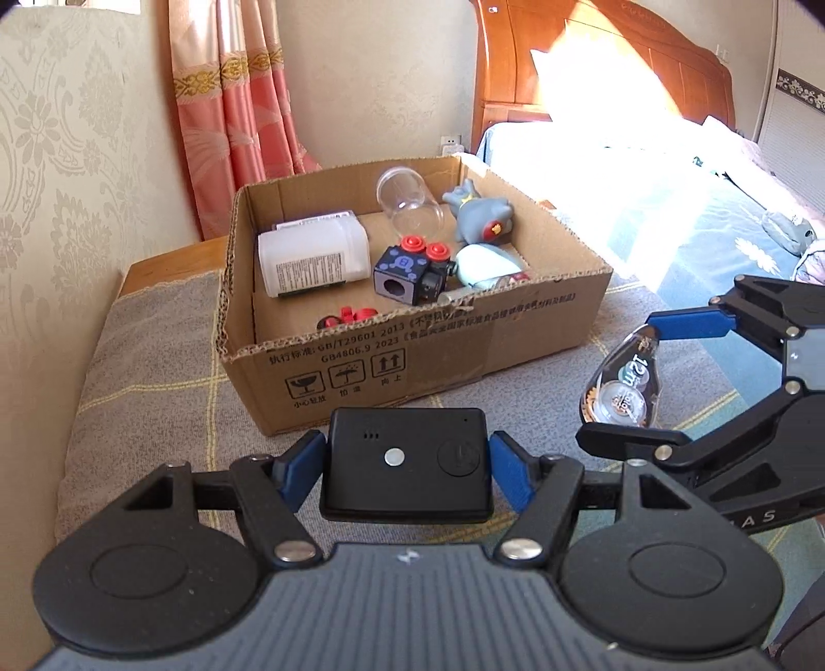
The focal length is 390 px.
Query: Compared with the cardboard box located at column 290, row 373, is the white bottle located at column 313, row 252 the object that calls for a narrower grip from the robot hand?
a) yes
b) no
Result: a
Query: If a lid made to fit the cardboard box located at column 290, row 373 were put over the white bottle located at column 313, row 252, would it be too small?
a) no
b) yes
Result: a
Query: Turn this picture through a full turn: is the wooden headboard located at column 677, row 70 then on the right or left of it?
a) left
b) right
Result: b
